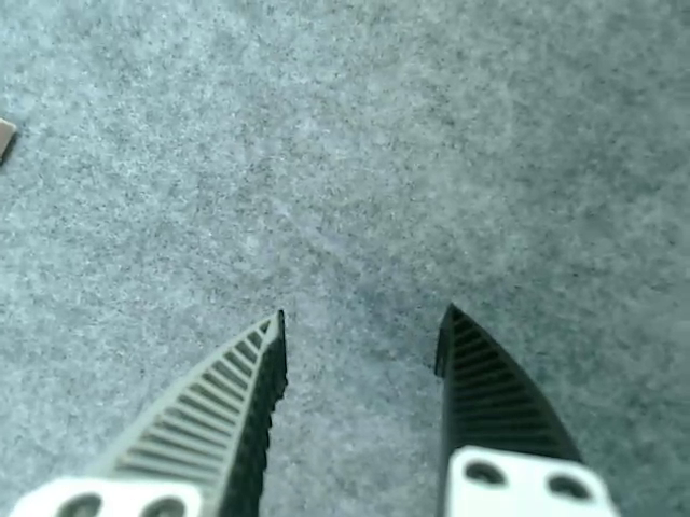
(1) Find the distance between pixel (x=502, y=374) and the camera. [metres] Format: JSON
Solution: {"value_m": 0.104}
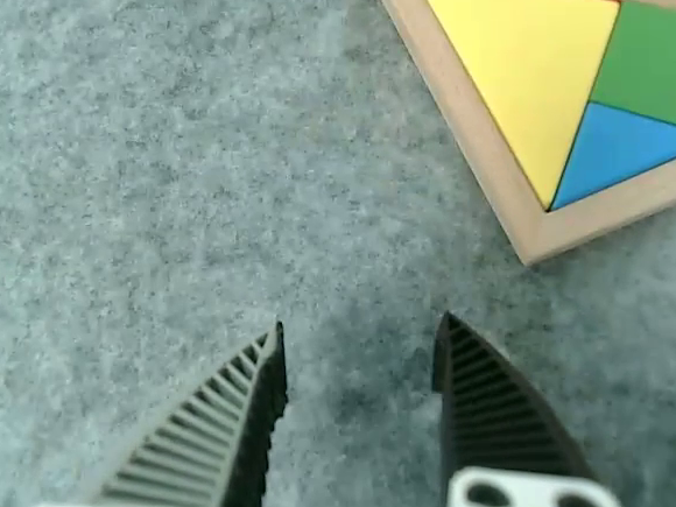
(2) Find the distance between pixel (x=201, y=191) and the camera. [metres] Format: JSON
Solution: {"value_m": 0.155}
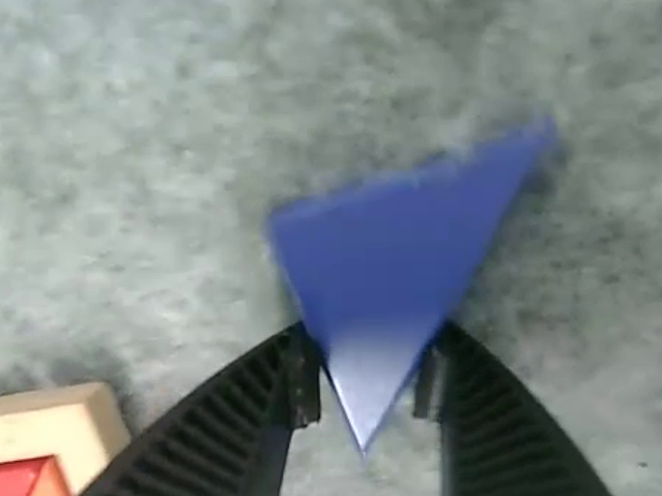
(3) Find the distance between pixel (x=18, y=212) and the camera. [metres] Format: JSON
Solution: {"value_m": 0.125}
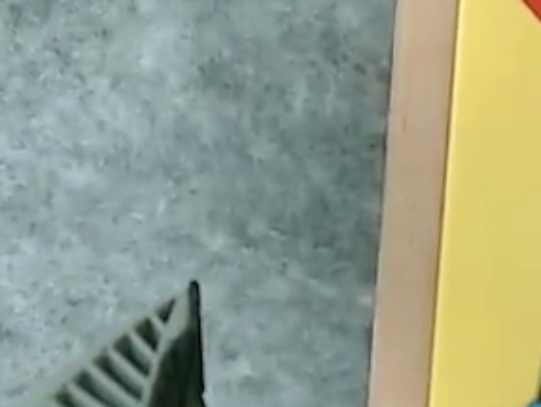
(4) Find the distance between pixel (x=186, y=131) and the camera. [metres] Format: JSON
Solution: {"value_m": 0.151}
